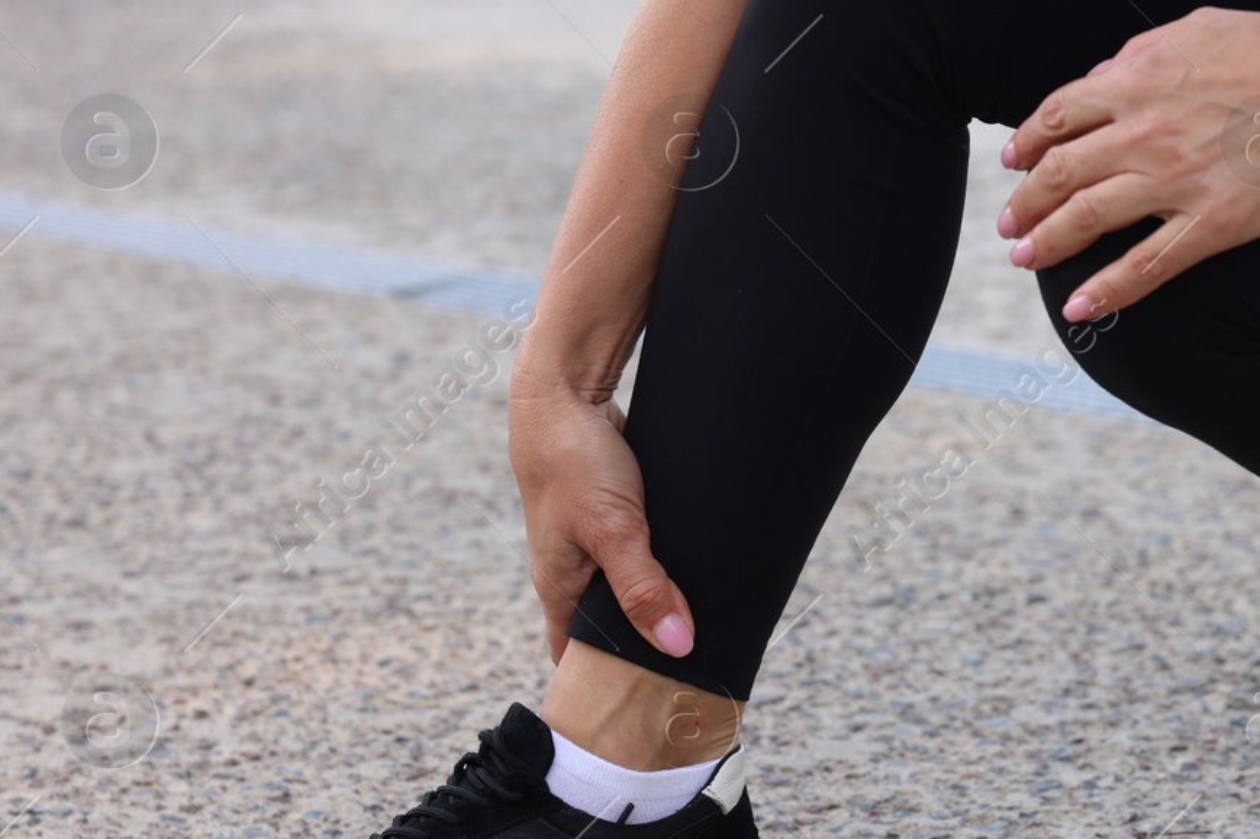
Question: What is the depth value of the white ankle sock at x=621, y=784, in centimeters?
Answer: 145.5 cm

